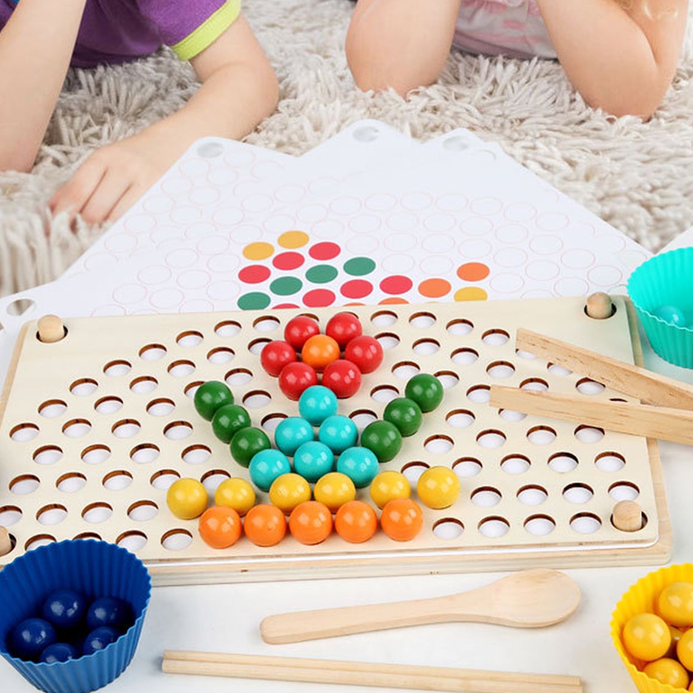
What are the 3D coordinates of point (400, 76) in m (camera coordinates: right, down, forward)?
(0.05, -0.24, 0.99)

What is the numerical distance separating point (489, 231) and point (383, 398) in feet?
0.61

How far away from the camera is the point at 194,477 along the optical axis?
526 mm

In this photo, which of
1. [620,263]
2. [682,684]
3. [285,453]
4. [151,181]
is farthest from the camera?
[151,181]

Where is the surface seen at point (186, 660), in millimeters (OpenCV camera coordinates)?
(-64, 127, 453)

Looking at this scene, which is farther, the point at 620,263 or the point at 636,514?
the point at 620,263

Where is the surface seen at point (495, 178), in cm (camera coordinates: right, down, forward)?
(10, -12, 75)

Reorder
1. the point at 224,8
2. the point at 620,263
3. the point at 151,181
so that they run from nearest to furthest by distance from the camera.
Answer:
the point at 620,263 → the point at 151,181 → the point at 224,8

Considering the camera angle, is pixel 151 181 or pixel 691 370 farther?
pixel 151 181

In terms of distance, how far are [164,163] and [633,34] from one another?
16.4 inches

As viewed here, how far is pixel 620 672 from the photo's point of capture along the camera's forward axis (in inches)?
17.3

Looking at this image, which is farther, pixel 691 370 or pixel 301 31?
pixel 301 31

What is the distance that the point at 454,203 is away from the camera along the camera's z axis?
73 cm

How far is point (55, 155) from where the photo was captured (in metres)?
0.94

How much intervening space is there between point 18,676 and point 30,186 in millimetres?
516

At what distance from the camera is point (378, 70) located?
100 centimetres

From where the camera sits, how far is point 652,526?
1.58 feet

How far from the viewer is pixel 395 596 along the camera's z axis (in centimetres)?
48

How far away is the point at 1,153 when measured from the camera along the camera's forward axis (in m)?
0.93

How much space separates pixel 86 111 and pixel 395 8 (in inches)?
11.7

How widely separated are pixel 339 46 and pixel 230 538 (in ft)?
2.35

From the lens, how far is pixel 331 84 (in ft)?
3.30

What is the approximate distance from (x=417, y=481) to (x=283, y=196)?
0.30 m
